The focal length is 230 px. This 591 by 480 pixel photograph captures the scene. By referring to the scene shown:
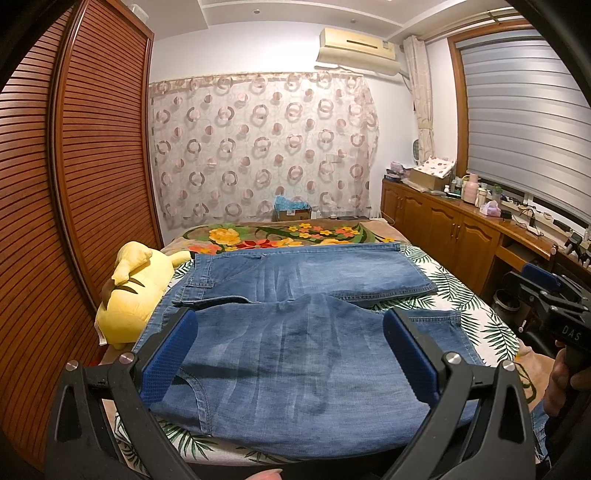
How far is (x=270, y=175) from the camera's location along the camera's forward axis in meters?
2.052

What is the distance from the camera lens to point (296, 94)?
5.850 ft

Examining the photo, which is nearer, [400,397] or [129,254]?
[400,397]

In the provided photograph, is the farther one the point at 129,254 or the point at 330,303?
the point at 129,254

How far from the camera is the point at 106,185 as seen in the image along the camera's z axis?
66.3 centimetres

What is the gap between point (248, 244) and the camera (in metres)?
1.224

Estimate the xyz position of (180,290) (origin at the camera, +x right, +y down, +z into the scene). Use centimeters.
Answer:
(-20.3, 7.9, 38.4)

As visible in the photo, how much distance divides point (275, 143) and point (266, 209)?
2.085 feet

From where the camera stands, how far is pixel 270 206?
215.8 centimetres

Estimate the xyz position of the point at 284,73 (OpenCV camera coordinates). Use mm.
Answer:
(-44, -1635, 1675)

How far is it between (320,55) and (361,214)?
5.502 ft

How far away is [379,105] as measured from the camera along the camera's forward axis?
6.233 feet

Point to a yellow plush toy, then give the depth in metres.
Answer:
(129, 292), 0.483 metres

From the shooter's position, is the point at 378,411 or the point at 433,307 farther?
the point at 433,307

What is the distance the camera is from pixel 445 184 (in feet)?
5.140

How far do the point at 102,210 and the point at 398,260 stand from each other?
100.1 cm

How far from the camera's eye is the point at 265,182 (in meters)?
2.068

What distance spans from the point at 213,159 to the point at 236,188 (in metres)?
0.355
